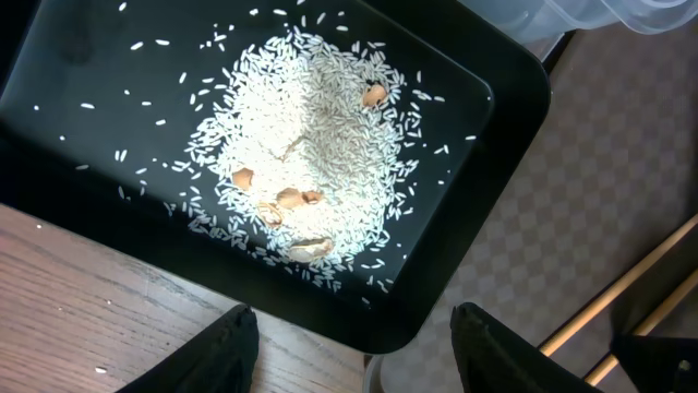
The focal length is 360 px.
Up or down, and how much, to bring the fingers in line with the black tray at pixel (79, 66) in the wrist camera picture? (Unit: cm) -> 5.3 up
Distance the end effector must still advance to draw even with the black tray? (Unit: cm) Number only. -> 12.9
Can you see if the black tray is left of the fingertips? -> Yes.
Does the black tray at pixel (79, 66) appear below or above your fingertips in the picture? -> Above.
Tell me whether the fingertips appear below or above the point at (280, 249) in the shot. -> Below.
